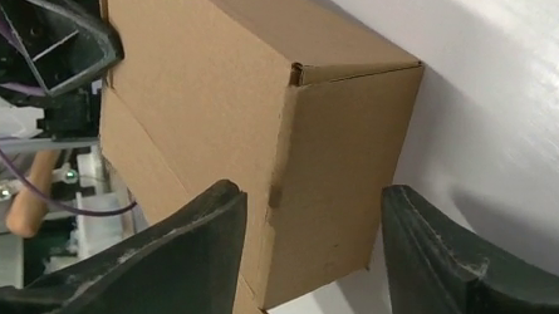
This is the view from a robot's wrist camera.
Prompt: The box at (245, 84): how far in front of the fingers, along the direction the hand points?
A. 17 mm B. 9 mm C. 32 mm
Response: C. 32 mm

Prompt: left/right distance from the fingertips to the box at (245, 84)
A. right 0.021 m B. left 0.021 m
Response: B. left 0.021 m

